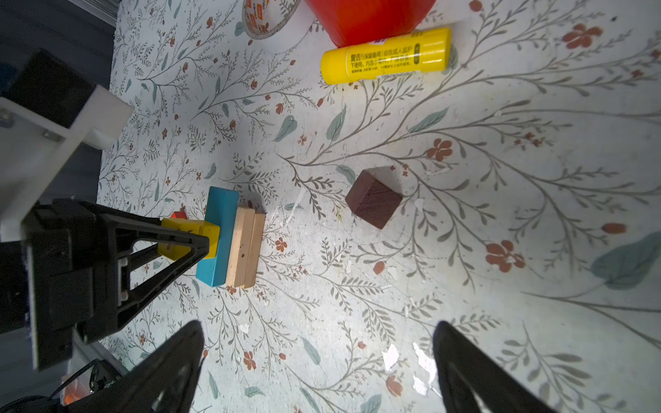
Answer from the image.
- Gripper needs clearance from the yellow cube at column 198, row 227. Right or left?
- right
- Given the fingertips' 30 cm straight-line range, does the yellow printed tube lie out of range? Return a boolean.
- false
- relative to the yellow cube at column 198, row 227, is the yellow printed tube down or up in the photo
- up
